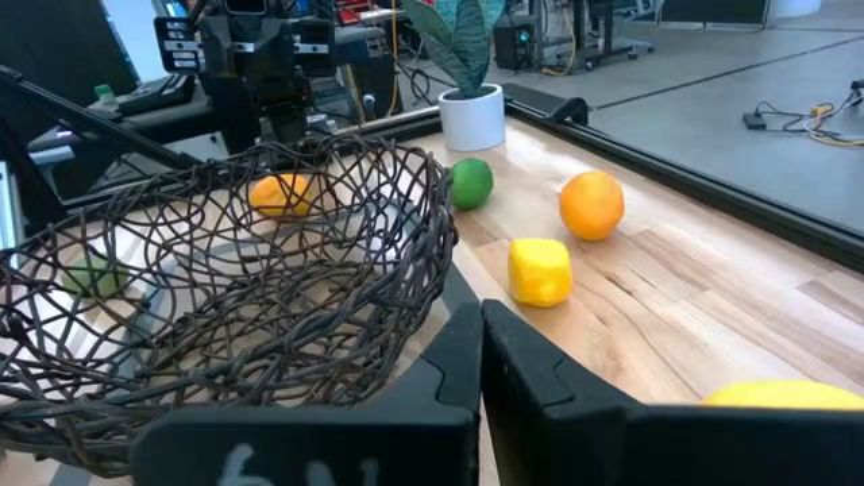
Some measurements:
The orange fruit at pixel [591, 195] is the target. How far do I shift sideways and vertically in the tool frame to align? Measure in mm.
120 mm to the right, 33 mm down
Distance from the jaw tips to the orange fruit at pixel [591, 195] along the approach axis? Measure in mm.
265 mm
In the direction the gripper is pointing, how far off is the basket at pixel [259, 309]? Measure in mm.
227 mm
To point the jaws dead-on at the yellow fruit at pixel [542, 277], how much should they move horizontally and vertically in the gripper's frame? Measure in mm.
63 mm to the right, 73 mm down
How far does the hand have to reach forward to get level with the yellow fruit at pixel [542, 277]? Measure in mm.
185 mm
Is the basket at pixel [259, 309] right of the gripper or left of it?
left
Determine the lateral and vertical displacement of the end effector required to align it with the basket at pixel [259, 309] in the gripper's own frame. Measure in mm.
158 mm to the left, 122 mm down
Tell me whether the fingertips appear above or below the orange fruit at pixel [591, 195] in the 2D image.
below
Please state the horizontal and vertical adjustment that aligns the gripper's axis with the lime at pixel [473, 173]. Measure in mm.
27 mm to the right, 33 mm down
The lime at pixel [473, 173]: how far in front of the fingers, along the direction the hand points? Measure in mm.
358 mm
